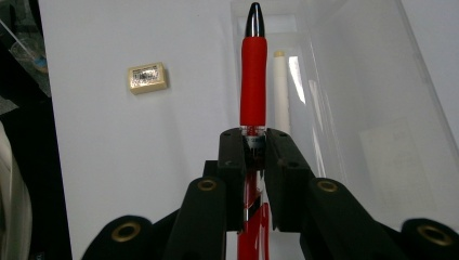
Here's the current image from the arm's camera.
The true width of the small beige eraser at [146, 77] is 35 mm.
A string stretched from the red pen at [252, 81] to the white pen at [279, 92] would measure 135 mm.
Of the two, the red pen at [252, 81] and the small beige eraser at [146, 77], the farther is the small beige eraser.
